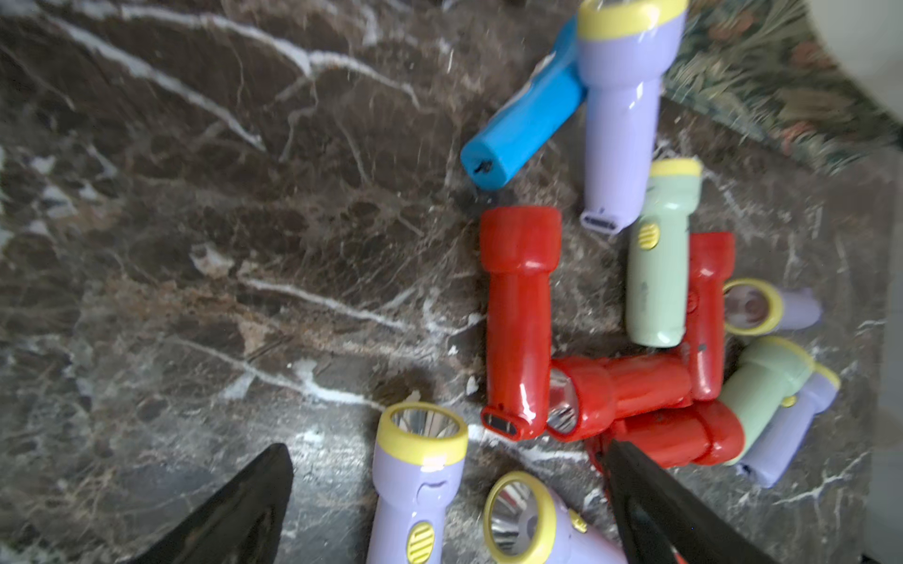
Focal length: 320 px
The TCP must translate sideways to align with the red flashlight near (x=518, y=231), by 3.7 cm to the right.
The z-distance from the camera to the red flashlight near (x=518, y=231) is 16.3 cm.
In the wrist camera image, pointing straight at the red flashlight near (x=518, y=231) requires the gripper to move up.
